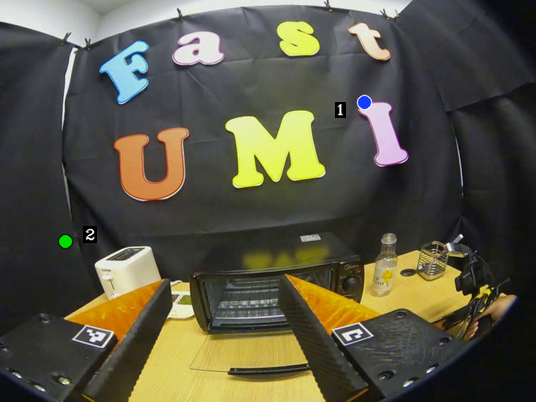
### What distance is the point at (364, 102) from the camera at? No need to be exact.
78 cm

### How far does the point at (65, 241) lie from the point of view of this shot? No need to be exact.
63 cm

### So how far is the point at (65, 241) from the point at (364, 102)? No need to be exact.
137 cm

